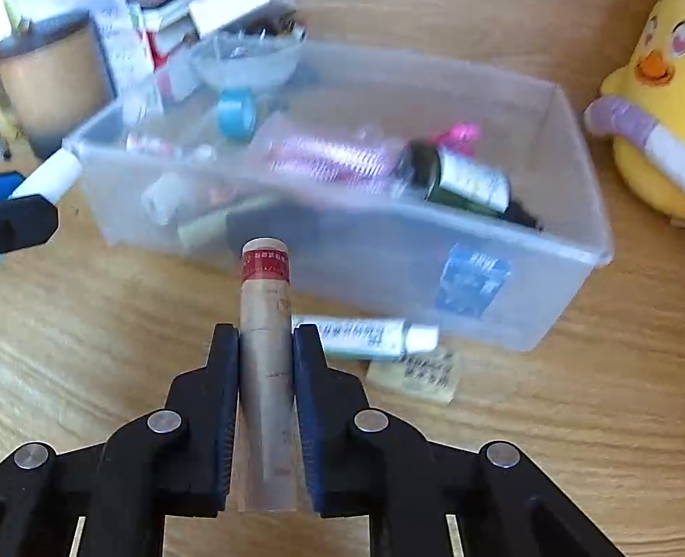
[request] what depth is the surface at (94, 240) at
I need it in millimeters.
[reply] approx. 239 millimeters
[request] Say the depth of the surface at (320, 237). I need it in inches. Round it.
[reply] approx. 7 inches
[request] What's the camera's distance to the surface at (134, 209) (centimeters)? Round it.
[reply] approx. 21 centimeters
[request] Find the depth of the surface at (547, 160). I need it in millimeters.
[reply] approx. 251 millimeters
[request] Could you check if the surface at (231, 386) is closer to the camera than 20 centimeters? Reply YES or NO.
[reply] YES
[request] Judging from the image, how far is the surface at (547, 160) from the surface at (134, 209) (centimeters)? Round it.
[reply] approx. 25 centimeters
